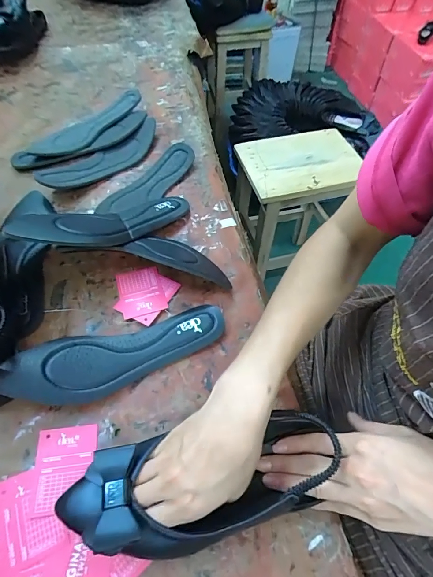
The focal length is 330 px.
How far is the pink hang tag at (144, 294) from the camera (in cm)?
42.9
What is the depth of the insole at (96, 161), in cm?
56.2
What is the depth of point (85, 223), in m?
0.427
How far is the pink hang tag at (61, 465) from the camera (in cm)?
31.6
